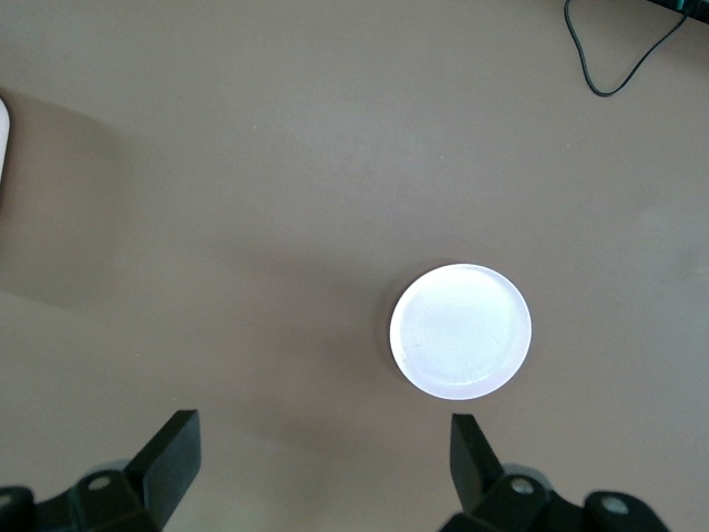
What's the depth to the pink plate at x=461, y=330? 569 millimetres.
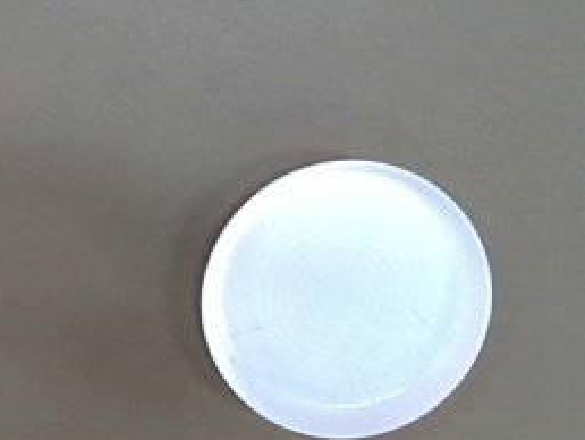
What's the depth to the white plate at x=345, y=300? 586 millimetres.
